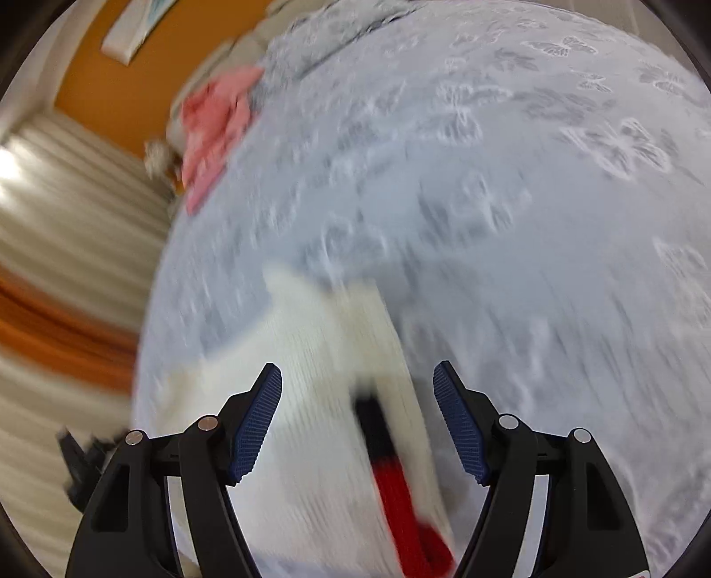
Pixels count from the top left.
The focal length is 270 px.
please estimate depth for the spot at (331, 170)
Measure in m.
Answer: I'd estimate 0.387 m.
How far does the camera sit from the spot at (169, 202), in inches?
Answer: Looks like 72.5 in.
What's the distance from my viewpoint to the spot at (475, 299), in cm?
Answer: I'd say 19.6 cm.
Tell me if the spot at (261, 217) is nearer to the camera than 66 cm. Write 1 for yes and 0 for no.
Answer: 1
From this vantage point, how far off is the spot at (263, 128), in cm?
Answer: That's 80.6 cm.
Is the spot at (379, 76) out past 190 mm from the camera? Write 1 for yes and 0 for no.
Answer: 1
